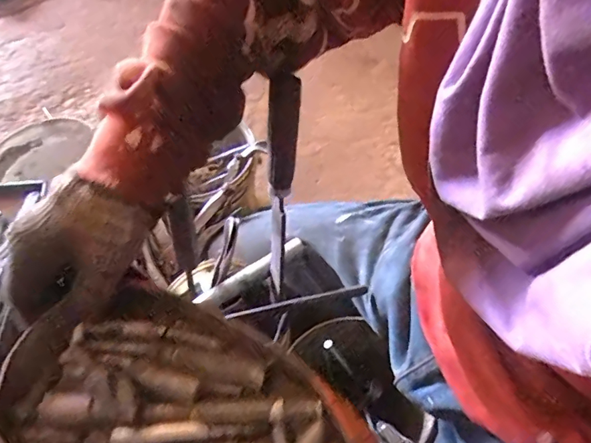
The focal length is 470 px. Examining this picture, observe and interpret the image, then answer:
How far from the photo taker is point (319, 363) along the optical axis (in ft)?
1.794

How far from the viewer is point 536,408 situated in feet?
1.203

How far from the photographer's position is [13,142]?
2.459 ft

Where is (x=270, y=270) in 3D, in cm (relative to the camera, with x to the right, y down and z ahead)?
(-3.1, 6.0, 56.8)

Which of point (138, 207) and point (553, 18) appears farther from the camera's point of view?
point (138, 207)

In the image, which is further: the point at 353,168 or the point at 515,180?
the point at 353,168

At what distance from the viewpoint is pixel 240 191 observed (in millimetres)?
718

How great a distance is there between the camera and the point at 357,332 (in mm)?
557

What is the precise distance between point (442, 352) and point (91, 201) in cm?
31.4

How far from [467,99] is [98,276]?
0.870ft

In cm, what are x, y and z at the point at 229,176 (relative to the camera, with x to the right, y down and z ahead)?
(-10.6, -7.2, 74.8)

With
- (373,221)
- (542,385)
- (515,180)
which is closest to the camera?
(515,180)

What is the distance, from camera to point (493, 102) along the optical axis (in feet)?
0.741

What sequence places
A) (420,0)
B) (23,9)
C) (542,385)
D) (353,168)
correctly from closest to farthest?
(420,0), (542,385), (353,168), (23,9)

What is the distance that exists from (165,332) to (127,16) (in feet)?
3.713

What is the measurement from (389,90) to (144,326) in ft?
2.739

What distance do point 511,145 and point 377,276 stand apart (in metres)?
0.299

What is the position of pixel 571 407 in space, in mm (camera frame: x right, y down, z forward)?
(209, 141, 357)

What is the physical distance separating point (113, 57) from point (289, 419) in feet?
3.566

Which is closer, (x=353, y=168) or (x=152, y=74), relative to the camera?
(x=152, y=74)

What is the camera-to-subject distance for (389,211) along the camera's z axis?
0.575 m

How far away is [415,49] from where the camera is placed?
1.011ft

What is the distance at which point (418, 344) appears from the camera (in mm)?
438
